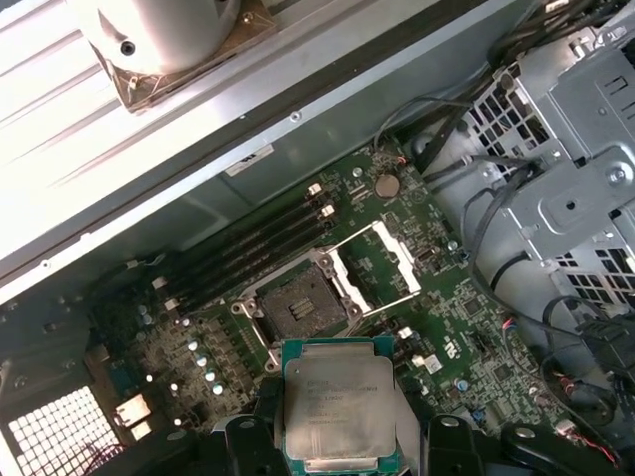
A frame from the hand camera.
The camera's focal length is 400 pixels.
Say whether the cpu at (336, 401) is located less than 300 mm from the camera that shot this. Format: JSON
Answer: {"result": true}
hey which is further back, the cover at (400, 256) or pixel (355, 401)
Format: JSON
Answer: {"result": "cover at (400, 256)"}
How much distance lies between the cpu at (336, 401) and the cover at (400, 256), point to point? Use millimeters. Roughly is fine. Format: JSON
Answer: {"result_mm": 193}
